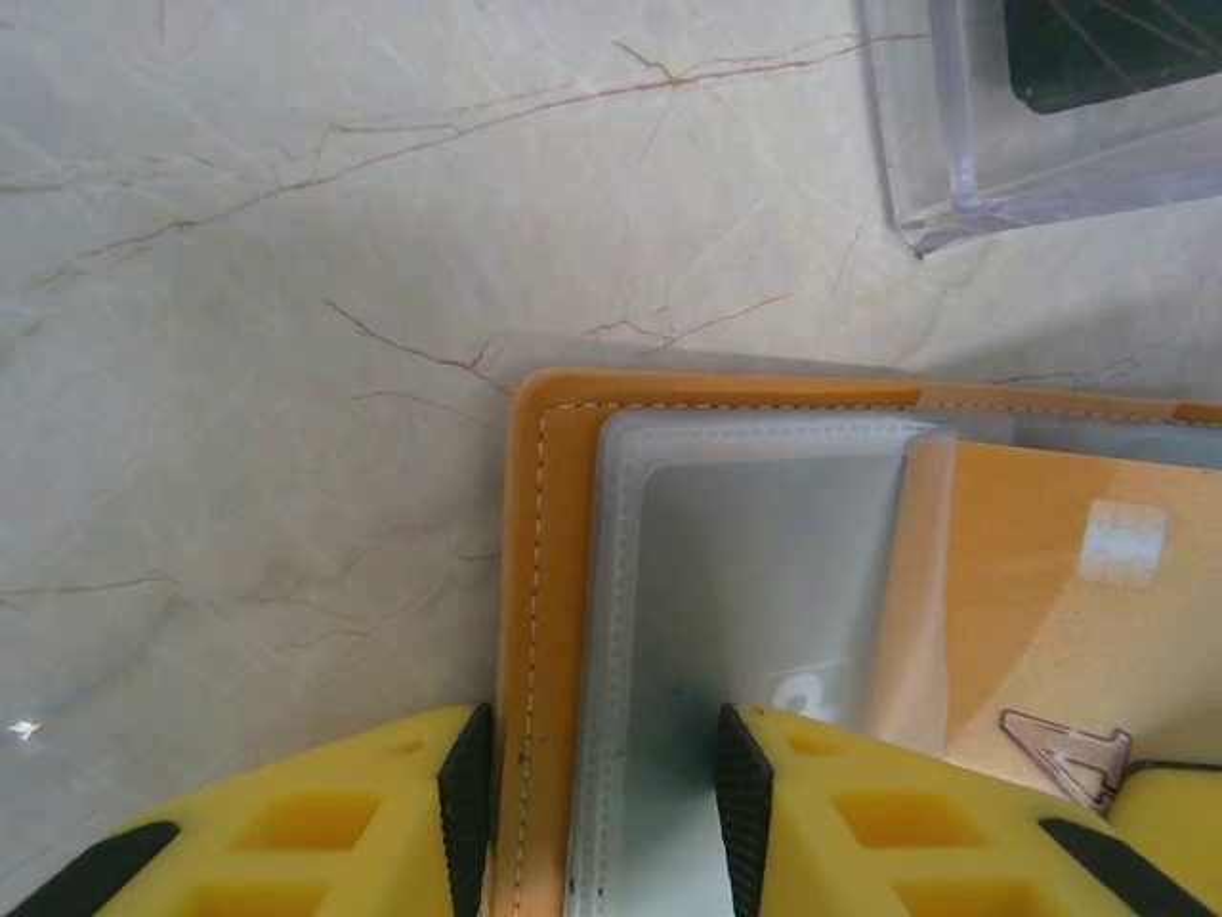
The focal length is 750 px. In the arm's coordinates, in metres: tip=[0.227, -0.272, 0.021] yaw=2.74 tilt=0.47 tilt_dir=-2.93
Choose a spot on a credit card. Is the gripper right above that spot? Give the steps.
Credit card: at (1039, 593)
Spot straight below the gripper: (606, 744)
Offset right in the picture ≈ 0.055 m
Offset up in the picture ≈ 0.016 m
Picture right, in the arm's axes = (cos(yaw), sin(yaw)) = (cos(2.74), sin(2.74)) = (-0.920, 0.391)
Picture up, in the arm's axes = (-sin(yaw), cos(yaw)) = (-0.391, -0.920)
Move = offset right × picture right + offset up × picture up = 0.055 × (-0.920, 0.391) + 0.016 × (-0.391, -0.920) = (-0.057, 0.007) m
New position = tip + move = (0.227, -0.272) + (-0.057, 0.007) = (0.170, -0.265) m
Length of the move = √((-0.057)² + 0.007²) = 0.057 m
Lined up (within 0.02 m)? 0.057 ≥ 0.02, so no
